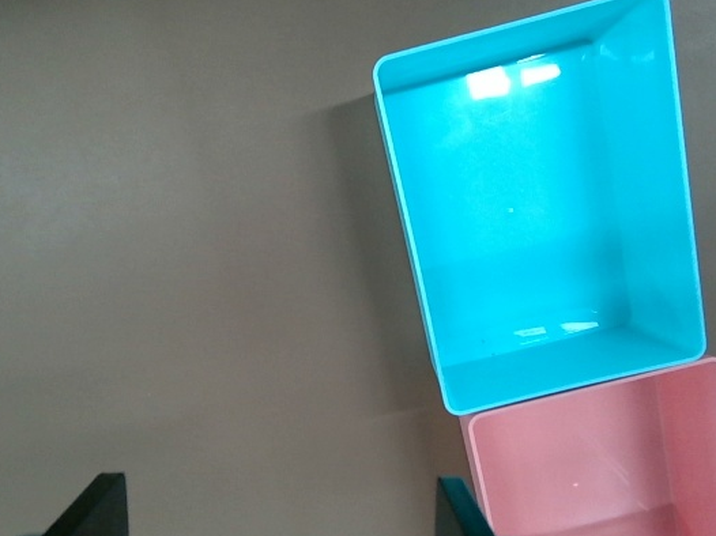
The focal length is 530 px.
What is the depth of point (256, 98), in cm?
52.6
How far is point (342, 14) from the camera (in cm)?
51.2
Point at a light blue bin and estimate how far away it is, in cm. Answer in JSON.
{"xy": [532, 131], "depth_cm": 52.9}
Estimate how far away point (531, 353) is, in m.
0.56
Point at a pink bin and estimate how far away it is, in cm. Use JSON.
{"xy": [614, 475], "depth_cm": 59.2}
